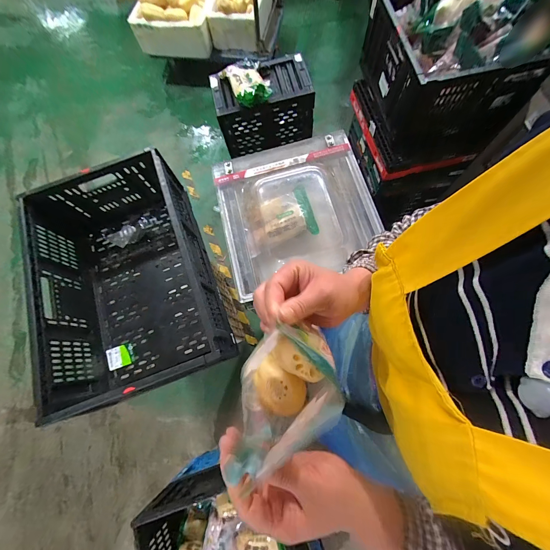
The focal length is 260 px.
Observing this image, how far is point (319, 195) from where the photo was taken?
0.797m

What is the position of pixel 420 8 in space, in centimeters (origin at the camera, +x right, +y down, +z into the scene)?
(37.4, -68.8, 66.9)

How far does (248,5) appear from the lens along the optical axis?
1.720 meters

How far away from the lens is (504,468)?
0.164m

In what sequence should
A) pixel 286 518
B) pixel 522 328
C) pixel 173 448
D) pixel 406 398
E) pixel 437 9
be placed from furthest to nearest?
pixel 173 448 > pixel 437 9 > pixel 406 398 > pixel 286 518 > pixel 522 328

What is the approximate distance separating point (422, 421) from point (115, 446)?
153.7 cm

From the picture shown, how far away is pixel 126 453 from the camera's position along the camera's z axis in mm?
1245

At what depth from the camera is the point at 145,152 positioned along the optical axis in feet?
2.342

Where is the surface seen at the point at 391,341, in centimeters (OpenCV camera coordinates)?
(11.6, 6.6, 25.9)

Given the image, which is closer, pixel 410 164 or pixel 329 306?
pixel 329 306

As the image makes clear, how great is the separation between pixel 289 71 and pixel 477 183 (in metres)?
1.150

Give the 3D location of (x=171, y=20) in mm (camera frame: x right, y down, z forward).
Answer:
(-670, -1641, 1673)

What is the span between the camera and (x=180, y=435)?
1.210 meters

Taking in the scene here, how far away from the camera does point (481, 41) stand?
629mm

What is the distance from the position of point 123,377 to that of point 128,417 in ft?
2.447

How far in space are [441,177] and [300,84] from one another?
668 mm

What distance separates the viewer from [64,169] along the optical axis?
1849 mm

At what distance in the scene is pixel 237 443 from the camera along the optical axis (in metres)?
0.244

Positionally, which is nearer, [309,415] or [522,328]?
[522,328]

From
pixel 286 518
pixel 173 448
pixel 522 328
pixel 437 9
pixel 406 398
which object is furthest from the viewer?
pixel 173 448

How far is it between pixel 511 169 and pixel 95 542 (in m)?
1.846

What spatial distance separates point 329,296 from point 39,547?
1.846 metres

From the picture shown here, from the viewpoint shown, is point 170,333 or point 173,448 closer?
point 170,333
